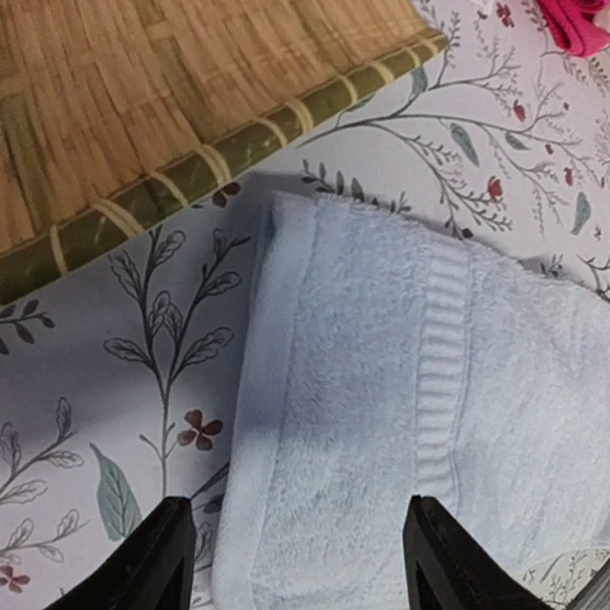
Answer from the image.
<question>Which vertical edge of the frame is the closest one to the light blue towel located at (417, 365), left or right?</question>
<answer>Right</answer>
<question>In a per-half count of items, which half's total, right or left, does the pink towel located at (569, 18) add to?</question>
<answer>Right</answer>
